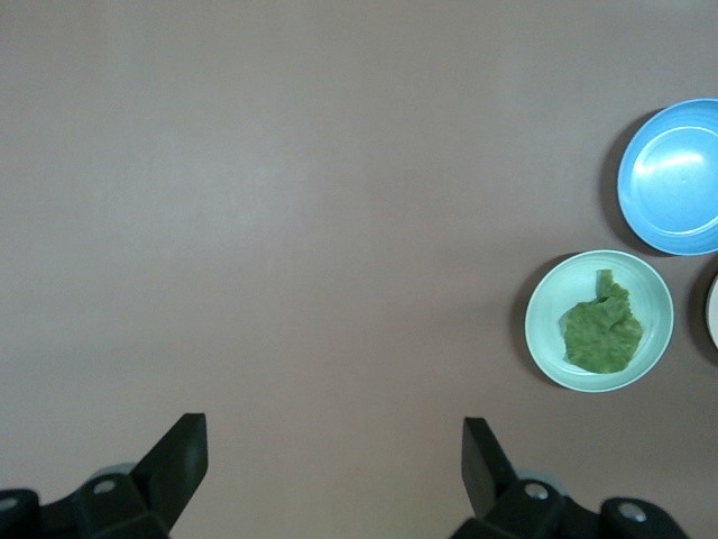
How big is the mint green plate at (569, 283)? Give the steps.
Real span ~ 19.7 cm
Opposite edges: (525, 321), (672, 321)
Span in the image = 672 - 525 = 147 px
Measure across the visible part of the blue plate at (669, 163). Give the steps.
Real span ~ 18.5 cm
Opposite edges: (668, 108), (668, 252)
Span in the image = 252 - 108 = 144 px
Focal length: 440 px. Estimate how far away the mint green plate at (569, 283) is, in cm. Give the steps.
Depth = focal length * real span / span in the image = 440 * 19.7 / 147 = 59.0 cm
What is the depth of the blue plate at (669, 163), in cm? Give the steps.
Depth = focal length * real span / span in the image = 440 * 18.5 / 144 = 56.5 cm
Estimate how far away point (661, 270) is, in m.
0.60
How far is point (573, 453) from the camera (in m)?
0.64
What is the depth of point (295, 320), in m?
0.63
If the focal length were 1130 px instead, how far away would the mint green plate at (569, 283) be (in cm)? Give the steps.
Depth = focal length * real span / span in the image = 1130 * 19.7 / 147 = 151.4 cm
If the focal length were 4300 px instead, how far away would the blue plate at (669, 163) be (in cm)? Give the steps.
Depth = focal length * real span / span in the image = 4300 * 18.5 / 144 = 552.4 cm
